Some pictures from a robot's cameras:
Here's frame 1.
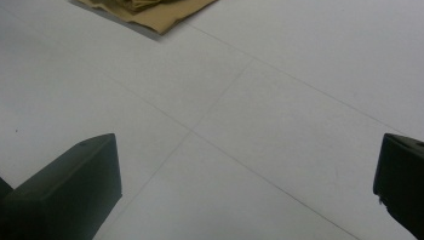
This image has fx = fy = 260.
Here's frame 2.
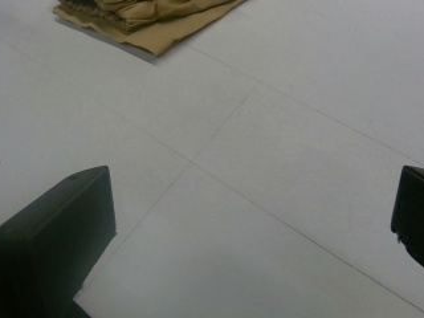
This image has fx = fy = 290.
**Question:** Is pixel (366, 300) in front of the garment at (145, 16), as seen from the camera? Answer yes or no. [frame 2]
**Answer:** yes

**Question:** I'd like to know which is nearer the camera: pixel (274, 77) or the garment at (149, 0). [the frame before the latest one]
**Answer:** pixel (274, 77)

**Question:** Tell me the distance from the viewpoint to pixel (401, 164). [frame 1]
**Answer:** about 7.5 cm

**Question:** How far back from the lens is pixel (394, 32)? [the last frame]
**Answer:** about 26.2 cm

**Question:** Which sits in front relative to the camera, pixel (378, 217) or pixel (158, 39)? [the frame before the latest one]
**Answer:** pixel (378, 217)

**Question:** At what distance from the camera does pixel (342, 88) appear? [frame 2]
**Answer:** about 23.3 cm

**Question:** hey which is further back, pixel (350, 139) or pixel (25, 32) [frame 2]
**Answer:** pixel (25, 32)

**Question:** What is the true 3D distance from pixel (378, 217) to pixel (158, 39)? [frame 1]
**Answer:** about 23.3 cm

